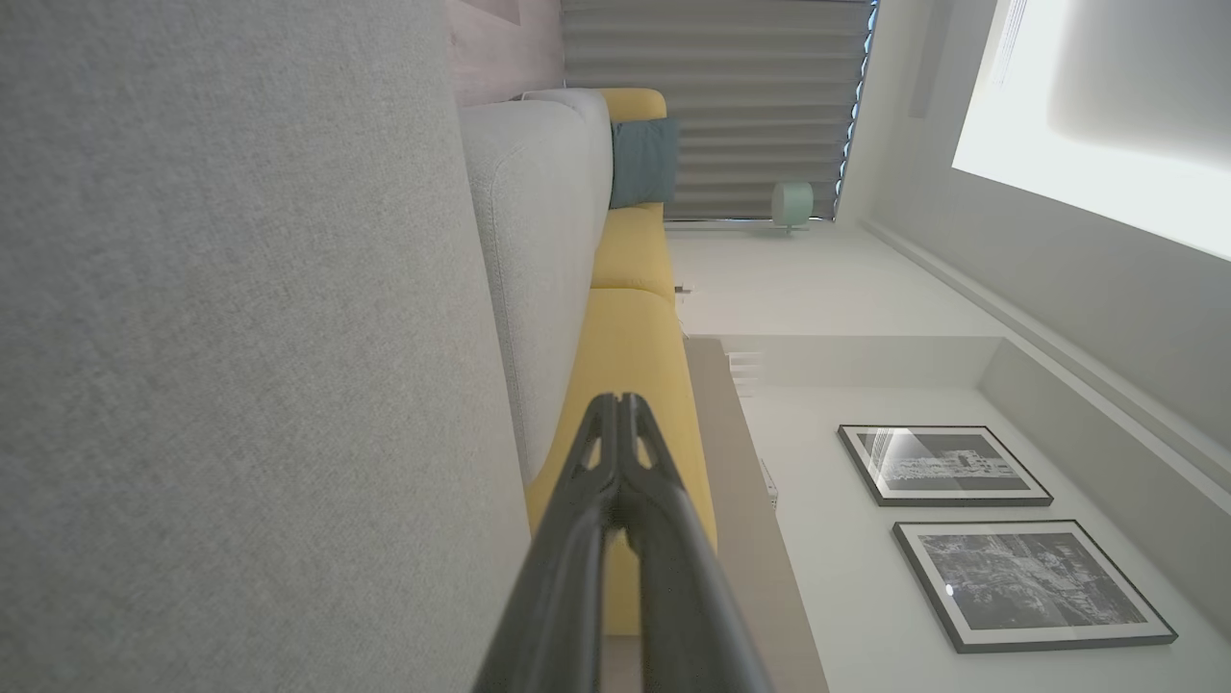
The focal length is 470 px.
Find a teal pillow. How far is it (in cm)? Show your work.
Location: (642, 138)
Endpoints: (642, 202), (645, 121)
Size in pixels = √((645 − 642)² + (202 − 121)²) = 81 px
True size ≈ 43.3 cm
Distance from the camera = focal length × true size ÷ size in pixels = 470 × 43.3 ÷ 81 = 251.2 cm
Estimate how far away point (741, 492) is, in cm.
130.5
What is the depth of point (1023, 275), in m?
2.221
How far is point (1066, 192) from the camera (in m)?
2.039
